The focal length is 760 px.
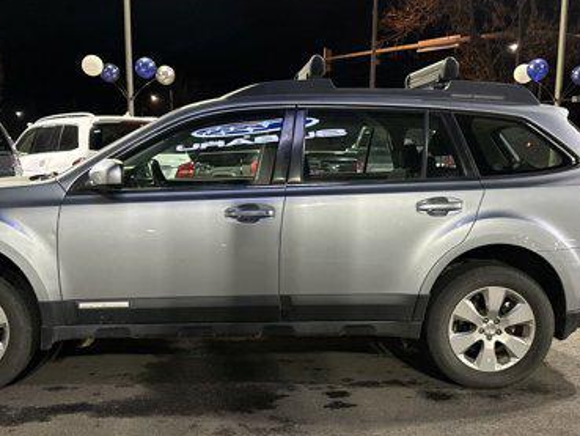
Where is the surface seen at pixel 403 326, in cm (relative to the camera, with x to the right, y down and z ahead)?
(72, 69, 483)

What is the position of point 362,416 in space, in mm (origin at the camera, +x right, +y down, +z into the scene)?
(421, 1153, 4393)

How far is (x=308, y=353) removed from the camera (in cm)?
566

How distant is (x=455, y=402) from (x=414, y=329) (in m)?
0.51

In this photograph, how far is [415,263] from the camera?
15.6ft

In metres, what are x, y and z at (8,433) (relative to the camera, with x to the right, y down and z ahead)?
(-1.53, 1.17, 4.05)

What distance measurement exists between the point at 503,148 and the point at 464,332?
1.22 m

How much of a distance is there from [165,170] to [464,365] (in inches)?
89.1

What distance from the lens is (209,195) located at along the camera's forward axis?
465 cm

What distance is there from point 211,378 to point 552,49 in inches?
1044

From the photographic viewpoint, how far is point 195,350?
5.72 metres

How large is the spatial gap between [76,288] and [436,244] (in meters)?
2.22

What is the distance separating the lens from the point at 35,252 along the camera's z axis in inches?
179

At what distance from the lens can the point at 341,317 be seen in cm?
477

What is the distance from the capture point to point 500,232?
479 centimetres

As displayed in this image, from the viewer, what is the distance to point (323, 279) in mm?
4720

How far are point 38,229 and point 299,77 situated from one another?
2103 mm

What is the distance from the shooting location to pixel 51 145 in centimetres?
1332
